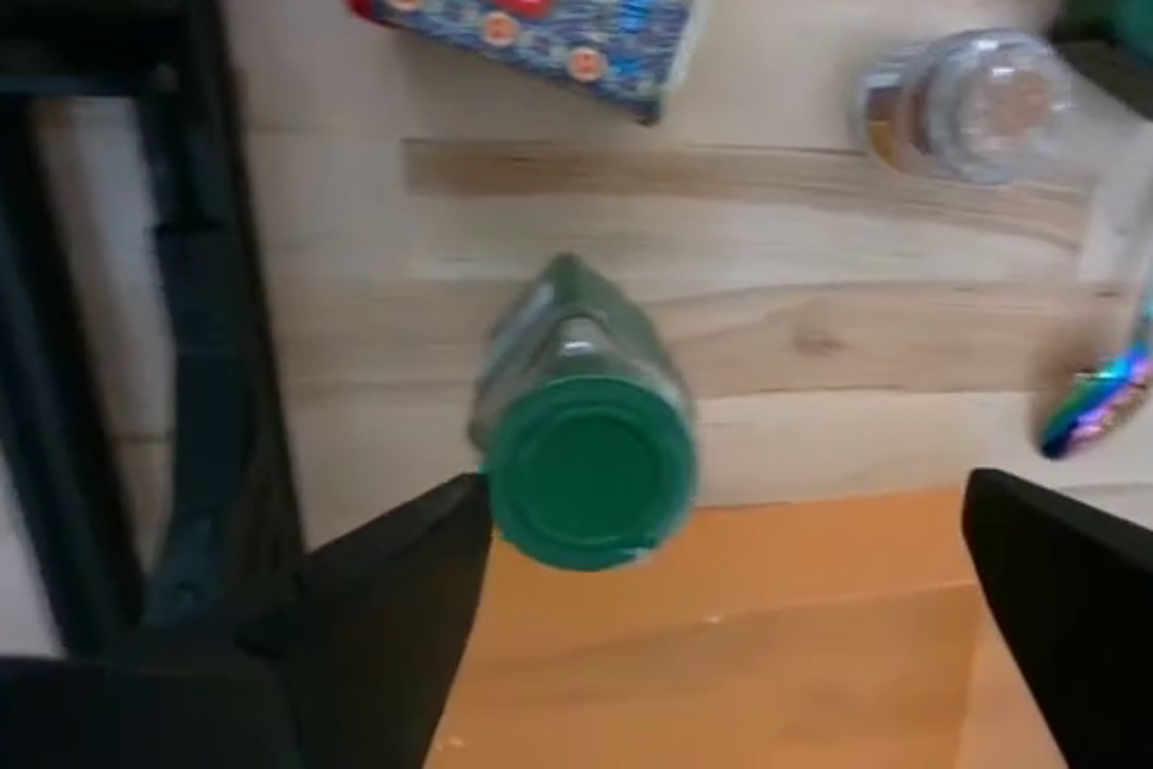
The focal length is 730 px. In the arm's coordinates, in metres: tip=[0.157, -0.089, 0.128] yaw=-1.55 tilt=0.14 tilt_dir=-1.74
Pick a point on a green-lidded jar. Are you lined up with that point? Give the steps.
Green-lidded jar: pixel (584, 468)
Where the gripper would land: (686, 394)
Error right in the picture ≈ -0.021 m
Error up in the picture ≈ -0.011 m
Picture right, in the arm's axes = (cos(yaw), sin(yaw)) = (cos(-1.55), sin(-1.55)) = (0.021, -1.000)
Picture up, in the arm's axes = (-sin(yaw), cos(yaw)) = (1.000, 0.021)
Move = error right · picture right + error up · picture up = -0.021 · (0.021, -1.000) + (-0.011) · (1.000, 0.021) = (-0.011, 0.021) m
Goal = tip + move = (0.157, -0.089) + (-0.011, 0.021) = (0.146, -0.068) m
Length of the move = √((-0.011)² + 0.021²) = 0.024 m
Lined up (within 0.02 m)? 0.024 ≥ 0.02, so no
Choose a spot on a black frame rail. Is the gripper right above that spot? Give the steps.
Black frame rail: pixel (43, 300)
Where the gripper would land: (686, 394)
Error right in the picture ≈ -0.168 m
Error up in the picture ≈ 0.005 m
Picture right, in the arm's axes = (cos(yaw), sin(yaw)) = (cos(-1.55), sin(-1.55)) = (0.021, -1.000)
Picture up, in the arm's axes = (-sin(yaw), cos(yaw)) = (1.000, 0.021)
Move = error right · picture right + error up · picture up = -0.168 · (0.021, -1.000) + 0.005 · (1.000, 0.021) = (0.001, 0.168) m
Goal = tip + move = (0.157, -0.089) + (0.001, 0.168) = (0.158, 0.079) m
Length of the move = √(0.001² + 0.168²) = 0.168 m
Lined up (within 0.02 m)? 0.168 ≥ 0.02, so no
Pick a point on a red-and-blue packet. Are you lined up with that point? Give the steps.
Red-and-blue packet: pixel (535, 21)
Where the gripper would land: (686, 394)
Error right in the picture ≈ -0.027 m
Error up in the picture ≈ 0.073 m
Picture right, in the arm's axes = (cos(yaw), sin(yaw)) = (cos(-1.55), sin(-1.55)) = (0.021, -1.000)
Picture up, in the arm's axes = (-sin(yaw), cos(yaw)) = (1.000, 0.021)
Move = error right · picture right + error up · picture up = -0.027 · (0.021, -1.000) + 0.073 · (1.000, 0.021) = (0.072, 0.029) m
Goal = tip + move = (0.157, -0.089) + (0.072, 0.029) = (0.229, -0.060) m
Length of the move = √(0.072² + 0.029²) = 0.078 m
Lined up (within 0.02 m)? 0.078 ≥ 0.02, so no
